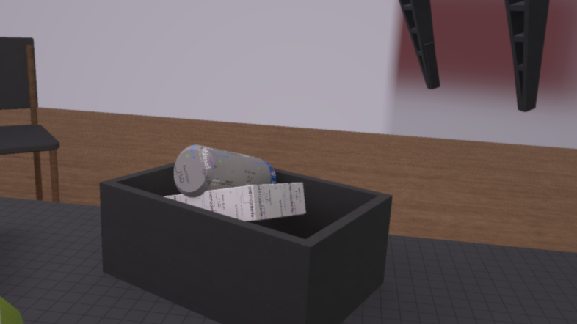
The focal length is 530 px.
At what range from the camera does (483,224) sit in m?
2.770

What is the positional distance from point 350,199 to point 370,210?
2.93 inches

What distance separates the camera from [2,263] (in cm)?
68.9

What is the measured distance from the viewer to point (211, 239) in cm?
56.2

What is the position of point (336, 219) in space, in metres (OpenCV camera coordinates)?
(0.063, 0.076, 0.693)

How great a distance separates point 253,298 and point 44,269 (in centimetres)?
30.6

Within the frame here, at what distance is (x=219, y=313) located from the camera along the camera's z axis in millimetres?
576

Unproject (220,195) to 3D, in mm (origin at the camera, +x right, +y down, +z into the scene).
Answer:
(-76, 38, 597)

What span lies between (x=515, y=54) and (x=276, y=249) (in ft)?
0.985

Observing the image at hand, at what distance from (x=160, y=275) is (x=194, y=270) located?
0.188 ft

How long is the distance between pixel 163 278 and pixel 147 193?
0.100 meters

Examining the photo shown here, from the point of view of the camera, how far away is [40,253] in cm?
72.2

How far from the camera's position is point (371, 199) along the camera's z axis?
0.659 m

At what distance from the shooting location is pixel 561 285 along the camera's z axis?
705mm

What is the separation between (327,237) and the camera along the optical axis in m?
0.520

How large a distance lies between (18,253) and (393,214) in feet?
7.665

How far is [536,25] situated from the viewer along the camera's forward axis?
0.278 meters

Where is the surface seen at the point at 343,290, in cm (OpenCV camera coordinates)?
(6.0, 14.1, 57.9)
